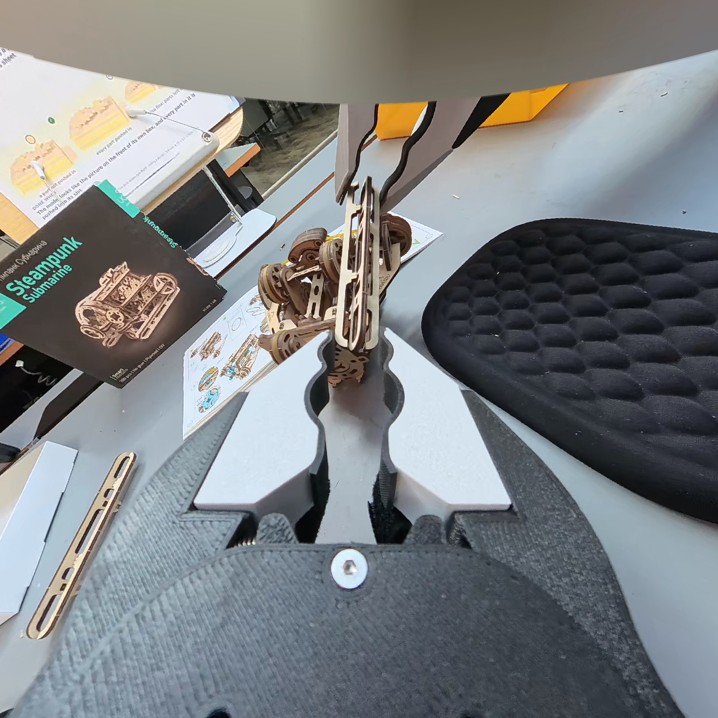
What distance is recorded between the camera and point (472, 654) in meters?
0.041

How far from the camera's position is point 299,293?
20.7cm

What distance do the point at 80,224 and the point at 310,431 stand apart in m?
0.391

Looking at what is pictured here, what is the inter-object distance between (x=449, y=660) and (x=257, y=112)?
19.008ft

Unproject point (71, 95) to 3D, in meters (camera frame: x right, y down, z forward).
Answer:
(-0.339, -0.310, 0.355)

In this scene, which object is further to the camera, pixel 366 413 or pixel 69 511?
pixel 69 511

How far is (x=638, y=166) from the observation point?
208 mm

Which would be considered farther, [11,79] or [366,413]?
[11,79]

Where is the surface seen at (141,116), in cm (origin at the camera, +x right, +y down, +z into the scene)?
(-27.4, -30.5, 37.9)

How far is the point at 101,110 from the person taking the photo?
1.202ft

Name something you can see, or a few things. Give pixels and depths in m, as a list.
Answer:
- black honeycomb-padded cushion (582, 349): 0.140 m
- loose slotted wooden strip (81, 544): 0.242 m
- white card (35, 516): 0.292 m
- white illustrated instruction booklet (217, 369): 0.312 m
- black printed kit box (105, 287): 0.347 m

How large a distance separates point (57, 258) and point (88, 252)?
27 mm

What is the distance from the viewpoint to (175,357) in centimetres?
38.9

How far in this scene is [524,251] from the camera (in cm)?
19.0

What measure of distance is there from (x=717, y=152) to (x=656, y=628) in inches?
10.36

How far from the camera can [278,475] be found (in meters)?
0.070

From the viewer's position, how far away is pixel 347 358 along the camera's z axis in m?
0.193

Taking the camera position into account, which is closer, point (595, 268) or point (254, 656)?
point (254, 656)
